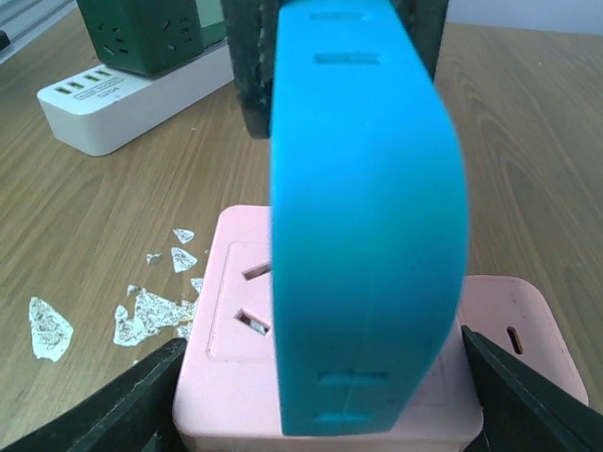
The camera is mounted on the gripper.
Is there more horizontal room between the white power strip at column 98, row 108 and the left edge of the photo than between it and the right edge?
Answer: No
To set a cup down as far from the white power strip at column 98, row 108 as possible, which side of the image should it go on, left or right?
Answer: Right
